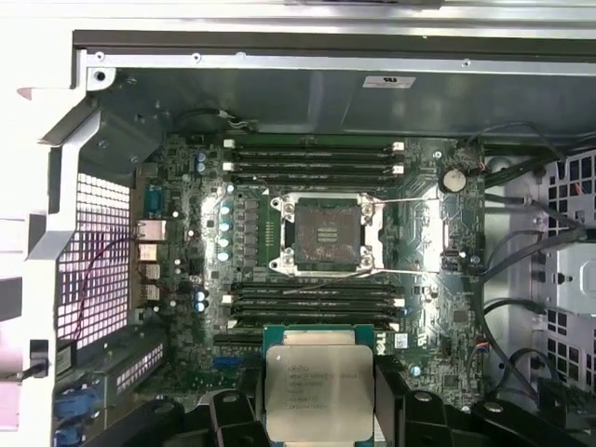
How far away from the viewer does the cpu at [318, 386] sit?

14.2 centimetres.

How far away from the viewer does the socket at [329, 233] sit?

33.2 centimetres.

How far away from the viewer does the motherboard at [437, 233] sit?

33.1 centimetres.

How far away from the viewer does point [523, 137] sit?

33.1 centimetres.

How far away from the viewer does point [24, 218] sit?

31.9 centimetres.

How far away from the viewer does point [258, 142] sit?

33.7 centimetres.

